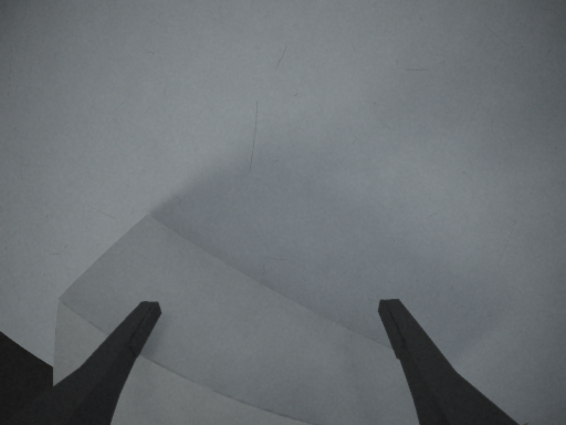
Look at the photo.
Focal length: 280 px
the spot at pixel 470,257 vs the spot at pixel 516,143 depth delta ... 3.1 cm.
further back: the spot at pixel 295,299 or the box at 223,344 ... The spot at pixel 295,299.
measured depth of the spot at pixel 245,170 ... 16.1 cm.
